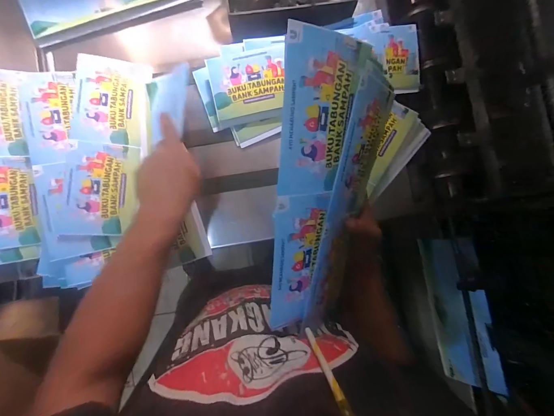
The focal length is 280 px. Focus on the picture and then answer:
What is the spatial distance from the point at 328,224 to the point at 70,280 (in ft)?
1.40

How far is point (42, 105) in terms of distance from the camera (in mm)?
460

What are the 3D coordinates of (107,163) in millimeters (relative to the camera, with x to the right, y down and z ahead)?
(-285, -74, 473)

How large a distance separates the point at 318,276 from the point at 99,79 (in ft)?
1.61

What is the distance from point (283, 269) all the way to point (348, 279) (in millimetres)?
150

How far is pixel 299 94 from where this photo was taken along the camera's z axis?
26.1 cm

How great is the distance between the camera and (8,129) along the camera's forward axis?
0.48 meters

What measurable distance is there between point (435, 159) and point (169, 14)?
1.923 ft

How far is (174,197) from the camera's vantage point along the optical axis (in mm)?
365

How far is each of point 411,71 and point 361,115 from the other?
31.2 cm

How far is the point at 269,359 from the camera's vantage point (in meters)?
0.29

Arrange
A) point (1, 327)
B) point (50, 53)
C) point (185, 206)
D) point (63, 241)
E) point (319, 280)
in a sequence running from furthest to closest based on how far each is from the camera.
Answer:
point (1, 327) → point (50, 53) → point (63, 241) → point (185, 206) → point (319, 280)

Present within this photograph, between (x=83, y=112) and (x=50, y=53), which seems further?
(x=50, y=53)

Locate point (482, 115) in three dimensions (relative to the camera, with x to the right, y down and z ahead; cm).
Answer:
(32.5, -14.6, 44.3)

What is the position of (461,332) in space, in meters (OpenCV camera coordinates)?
(0.395, 0.267, 0.602)

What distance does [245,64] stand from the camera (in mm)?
488

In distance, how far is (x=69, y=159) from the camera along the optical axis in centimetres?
45.9

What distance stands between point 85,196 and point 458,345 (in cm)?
79.2

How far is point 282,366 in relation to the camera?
0.28 metres

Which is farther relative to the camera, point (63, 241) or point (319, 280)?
point (63, 241)

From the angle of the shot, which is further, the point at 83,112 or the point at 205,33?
the point at 205,33

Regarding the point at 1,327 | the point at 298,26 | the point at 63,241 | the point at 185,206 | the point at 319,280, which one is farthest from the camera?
the point at 1,327

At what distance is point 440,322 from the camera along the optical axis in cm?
64.2
